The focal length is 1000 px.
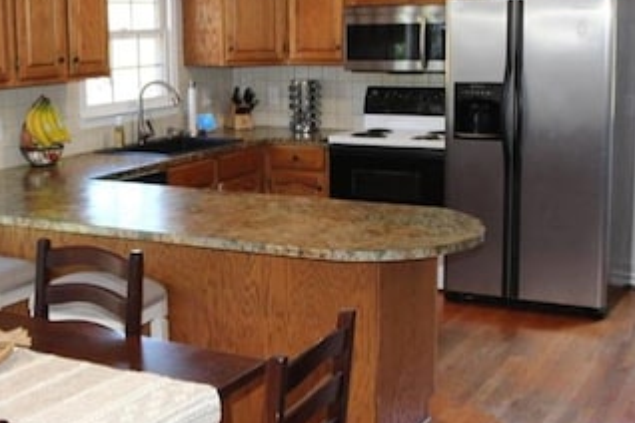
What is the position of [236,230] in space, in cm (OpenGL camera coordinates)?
(-29, -7, -354)

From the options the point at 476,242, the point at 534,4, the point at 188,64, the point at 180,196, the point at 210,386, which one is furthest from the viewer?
the point at 188,64

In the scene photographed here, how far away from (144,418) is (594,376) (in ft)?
9.85

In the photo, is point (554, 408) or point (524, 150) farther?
point (524, 150)

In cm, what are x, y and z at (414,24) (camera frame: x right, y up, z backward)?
(58, 112, -603)

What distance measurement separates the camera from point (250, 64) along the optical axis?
6.40 m

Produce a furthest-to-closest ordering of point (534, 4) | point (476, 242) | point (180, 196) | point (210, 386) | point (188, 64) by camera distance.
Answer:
point (188, 64), point (534, 4), point (180, 196), point (476, 242), point (210, 386)

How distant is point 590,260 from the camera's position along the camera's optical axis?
547 centimetres

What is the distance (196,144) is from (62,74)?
4.12 ft

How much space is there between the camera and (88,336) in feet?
9.13

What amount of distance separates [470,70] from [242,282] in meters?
2.36

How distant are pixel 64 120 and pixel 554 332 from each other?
2.86 m

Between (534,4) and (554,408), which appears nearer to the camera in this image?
(554,408)

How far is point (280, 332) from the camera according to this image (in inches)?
145

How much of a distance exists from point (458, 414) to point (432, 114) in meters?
2.54

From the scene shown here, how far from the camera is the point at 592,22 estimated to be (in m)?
5.22

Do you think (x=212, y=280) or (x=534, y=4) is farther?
(x=534, y=4)

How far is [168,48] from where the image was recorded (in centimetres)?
637

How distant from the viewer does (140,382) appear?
2.40 metres

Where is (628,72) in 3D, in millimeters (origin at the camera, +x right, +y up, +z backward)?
(1737, 779, -5682)

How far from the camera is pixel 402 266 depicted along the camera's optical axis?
3.69 metres

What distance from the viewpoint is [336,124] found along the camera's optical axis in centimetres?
672

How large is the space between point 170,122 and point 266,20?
0.89 metres
